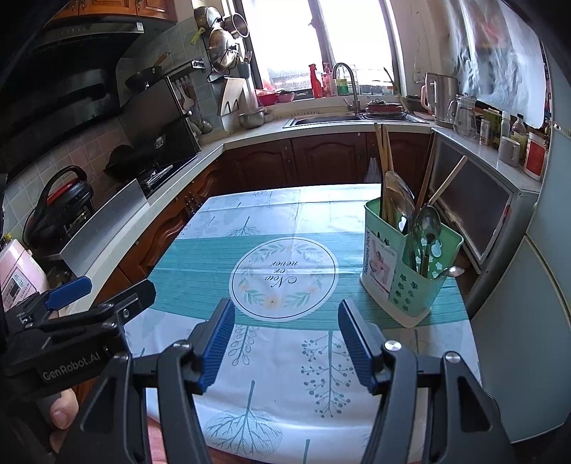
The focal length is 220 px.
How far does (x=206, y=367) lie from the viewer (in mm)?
75

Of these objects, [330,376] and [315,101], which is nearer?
[330,376]

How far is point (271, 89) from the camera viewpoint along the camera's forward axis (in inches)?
51.81

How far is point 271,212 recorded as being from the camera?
0.571 m

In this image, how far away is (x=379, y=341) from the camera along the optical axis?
0.274 ft

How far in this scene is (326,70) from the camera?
1.134 m

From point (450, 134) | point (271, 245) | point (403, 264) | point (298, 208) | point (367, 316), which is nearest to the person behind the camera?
point (403, 264)

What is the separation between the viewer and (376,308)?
30.3 centimetres

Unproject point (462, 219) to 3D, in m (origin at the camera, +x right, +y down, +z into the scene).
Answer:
(0.714, -0.109, 0.666)

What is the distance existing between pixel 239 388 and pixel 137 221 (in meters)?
0.499

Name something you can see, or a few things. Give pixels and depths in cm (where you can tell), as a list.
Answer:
- stove (156,175): 77.1 cm
- sink (328,119)
- green plastic utensil holder (410,271): 22.2 cm

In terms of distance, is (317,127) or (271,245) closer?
(271,245)

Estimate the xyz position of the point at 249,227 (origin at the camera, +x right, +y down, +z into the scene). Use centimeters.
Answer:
(-8.8, -4.5, 53.3)

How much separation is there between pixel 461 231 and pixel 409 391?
892 mm

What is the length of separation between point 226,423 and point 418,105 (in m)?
1.609

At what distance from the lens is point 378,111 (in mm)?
951

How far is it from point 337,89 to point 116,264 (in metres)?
1.558

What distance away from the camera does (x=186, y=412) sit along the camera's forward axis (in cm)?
4.8
